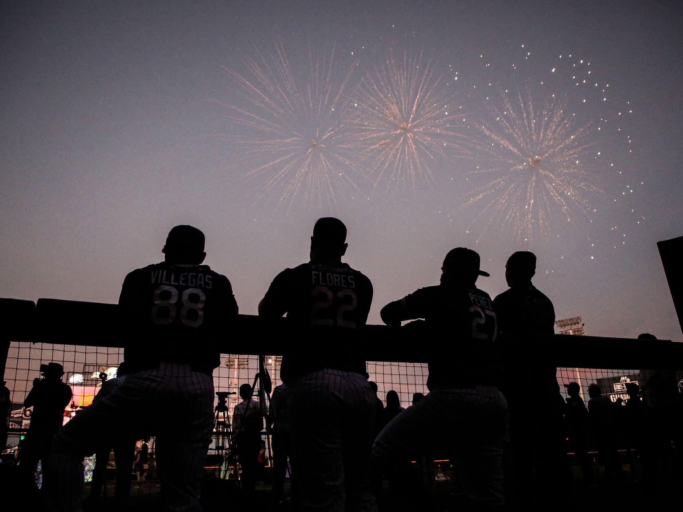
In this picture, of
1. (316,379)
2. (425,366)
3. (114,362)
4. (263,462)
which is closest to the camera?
(316,379)

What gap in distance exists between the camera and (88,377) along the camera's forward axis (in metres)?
9.58

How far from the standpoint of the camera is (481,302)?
3.96 m

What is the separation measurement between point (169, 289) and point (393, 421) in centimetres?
190

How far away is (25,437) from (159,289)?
353 inches

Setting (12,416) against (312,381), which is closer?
(312,381)

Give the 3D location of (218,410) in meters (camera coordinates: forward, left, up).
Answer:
(10.96, 2.82, -3.54)

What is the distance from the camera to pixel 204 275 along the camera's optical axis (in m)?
3.41

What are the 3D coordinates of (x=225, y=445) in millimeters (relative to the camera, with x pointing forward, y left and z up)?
(11545, 2805, -4575)

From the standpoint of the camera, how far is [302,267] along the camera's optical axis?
3467 millimetres

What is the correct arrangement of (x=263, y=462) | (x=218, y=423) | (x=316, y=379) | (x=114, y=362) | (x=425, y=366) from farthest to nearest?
(x=218, y=423)
(x=263, y=462)
(x=114, y=362)
(x=425, y=366)
(x=316, y=379)

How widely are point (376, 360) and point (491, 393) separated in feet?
3.11

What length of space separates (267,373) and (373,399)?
115cm

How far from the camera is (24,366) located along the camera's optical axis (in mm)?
5404

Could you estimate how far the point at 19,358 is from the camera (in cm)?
475

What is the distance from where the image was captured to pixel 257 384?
202 inches

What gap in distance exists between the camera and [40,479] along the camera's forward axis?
9.06 meters

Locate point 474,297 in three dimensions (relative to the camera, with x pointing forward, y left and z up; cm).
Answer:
(393, -110, -35)

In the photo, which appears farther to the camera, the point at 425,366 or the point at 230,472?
the point at 230,472

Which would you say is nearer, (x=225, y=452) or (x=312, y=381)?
(x=312, y=381)

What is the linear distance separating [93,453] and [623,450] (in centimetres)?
2834

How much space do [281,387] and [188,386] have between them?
172 inches

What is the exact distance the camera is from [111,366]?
6009mm
